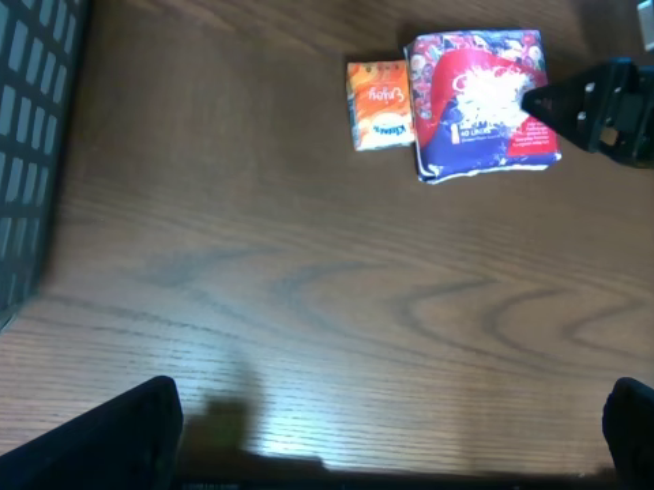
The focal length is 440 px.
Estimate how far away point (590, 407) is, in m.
0.489
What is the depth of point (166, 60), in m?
0.376
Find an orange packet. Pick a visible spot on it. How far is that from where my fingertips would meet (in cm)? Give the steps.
Where the fingertips would meet: at (386, 402), depth ≈ 9.5 cm
Orange packet: at (378, 80), depth ≈ 38.9 cm
Ahead = object depth - fingertip depth = 38.9 - 9.5 = 29.4 cm
Right of the fingertips ≈ -1.0 cm
Down from the fingertips ≈ -17.9 cm
Distance = √(ahead² + right² + down²) = √(29.4² + (-1.0)² + (-17.9)²) = 34.4 cm
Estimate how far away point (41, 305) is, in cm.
35.6
